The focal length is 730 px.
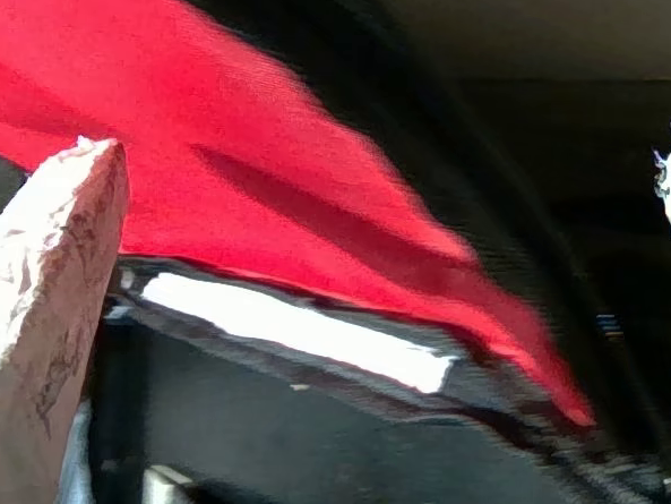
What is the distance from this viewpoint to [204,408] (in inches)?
13.10

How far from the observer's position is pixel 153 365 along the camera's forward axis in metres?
0.37

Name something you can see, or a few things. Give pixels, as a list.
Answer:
- red-lined lid [177, 102]

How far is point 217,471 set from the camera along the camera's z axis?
0.32 m

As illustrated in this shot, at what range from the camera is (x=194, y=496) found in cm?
32.5

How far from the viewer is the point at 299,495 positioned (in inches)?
11.14

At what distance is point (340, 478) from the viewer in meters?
0.27
